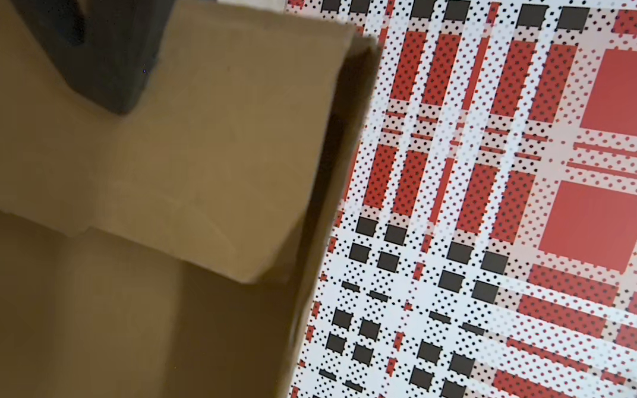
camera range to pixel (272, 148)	3 inches.
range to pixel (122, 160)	3 inches.
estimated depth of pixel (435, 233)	18 inches.
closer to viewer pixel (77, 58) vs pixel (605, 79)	Pixel (77, 58).
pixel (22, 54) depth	3 inches.
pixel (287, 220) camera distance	3 inches.
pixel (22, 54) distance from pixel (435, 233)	17 inches.
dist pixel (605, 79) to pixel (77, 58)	19 inches.
